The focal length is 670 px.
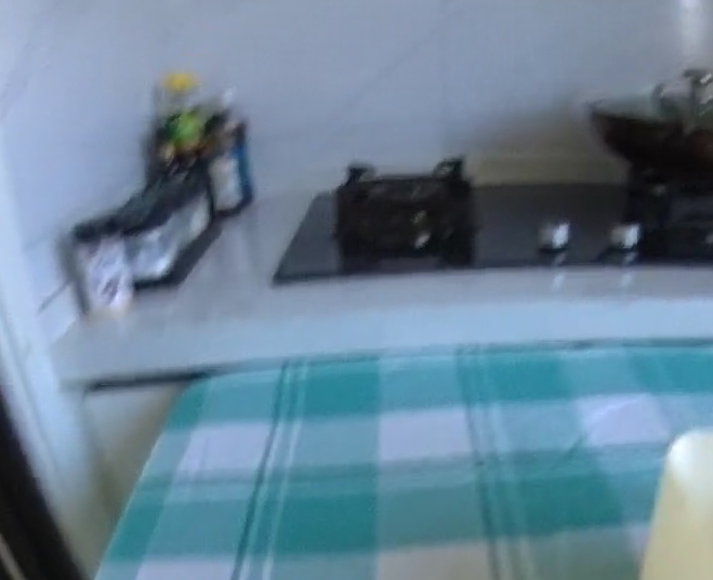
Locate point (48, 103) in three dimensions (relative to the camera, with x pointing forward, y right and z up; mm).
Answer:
(724, -370, 240)

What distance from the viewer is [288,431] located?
58.5cm

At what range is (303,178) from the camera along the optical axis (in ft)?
3.998

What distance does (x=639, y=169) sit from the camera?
3.107 feet

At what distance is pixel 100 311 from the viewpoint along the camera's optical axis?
750mm

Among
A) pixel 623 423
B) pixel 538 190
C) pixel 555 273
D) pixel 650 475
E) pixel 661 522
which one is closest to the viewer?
pixel 661 522

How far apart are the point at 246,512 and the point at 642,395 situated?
0.371 meters

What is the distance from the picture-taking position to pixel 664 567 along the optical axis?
0.954 feet

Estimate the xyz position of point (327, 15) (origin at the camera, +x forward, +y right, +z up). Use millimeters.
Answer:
(1115, -67, 488)

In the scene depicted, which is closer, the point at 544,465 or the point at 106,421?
the point at 544,465

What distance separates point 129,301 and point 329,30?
0.622 m

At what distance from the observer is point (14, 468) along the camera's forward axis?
2.236ft

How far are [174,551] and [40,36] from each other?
0.611 meters

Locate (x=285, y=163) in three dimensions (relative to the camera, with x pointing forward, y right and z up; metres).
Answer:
(1.209, -0.133, 0.233)

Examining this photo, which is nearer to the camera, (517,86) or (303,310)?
(303,310)

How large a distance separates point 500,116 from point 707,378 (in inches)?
27.56

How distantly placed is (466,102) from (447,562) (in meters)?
0.918

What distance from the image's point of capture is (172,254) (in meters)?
0.855

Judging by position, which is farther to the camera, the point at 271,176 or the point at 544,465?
the point at 271,176

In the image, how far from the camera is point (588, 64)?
1113 millimetres

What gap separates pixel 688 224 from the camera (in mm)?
851

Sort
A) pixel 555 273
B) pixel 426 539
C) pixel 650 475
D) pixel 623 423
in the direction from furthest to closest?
pixel 555 273 > pixel 623 423 > pixel 650 475 > pixel 426 539

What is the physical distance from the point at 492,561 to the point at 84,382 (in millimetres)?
523
